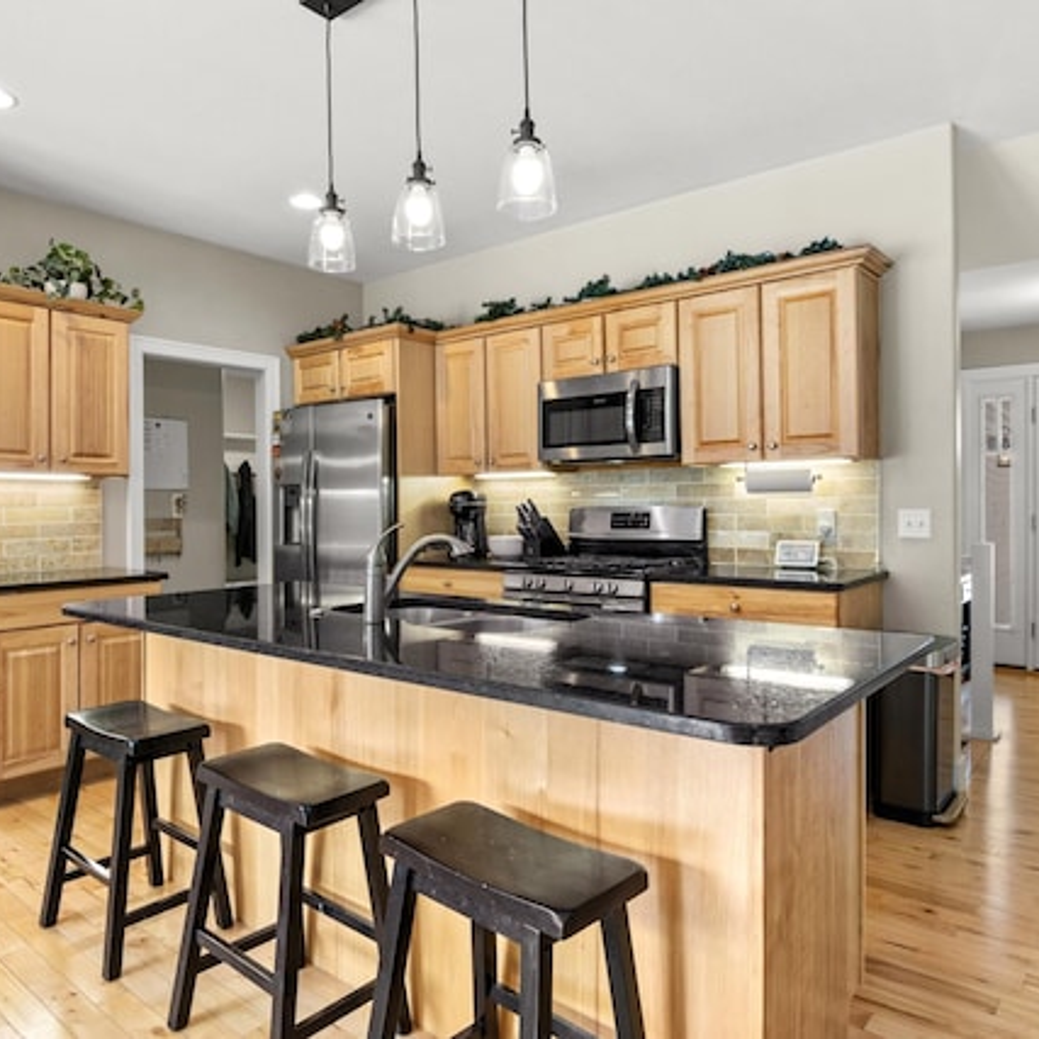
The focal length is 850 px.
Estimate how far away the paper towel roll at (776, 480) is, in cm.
393.2
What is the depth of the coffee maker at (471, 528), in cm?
497.3
